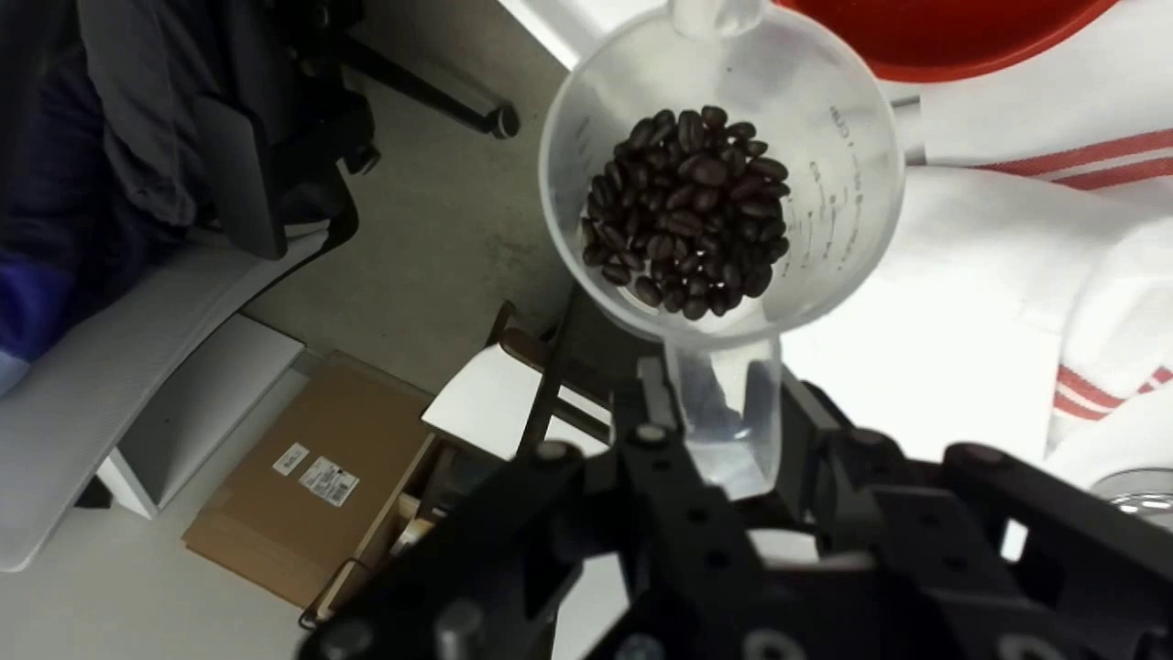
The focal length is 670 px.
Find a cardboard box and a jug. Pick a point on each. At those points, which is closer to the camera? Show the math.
Cardboard box: pixel (295, 514), depth: about 227.5 cm
Jug: pixel (739, 56), depth: about 16.7 cm
Compare the depths: 16.7 < 227.5
Closer to the camera: jug
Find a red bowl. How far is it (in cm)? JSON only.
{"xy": [926, 39], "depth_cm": 33.9}
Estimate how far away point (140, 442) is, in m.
2.266
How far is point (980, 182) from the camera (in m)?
0.366
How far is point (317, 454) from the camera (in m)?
2.420
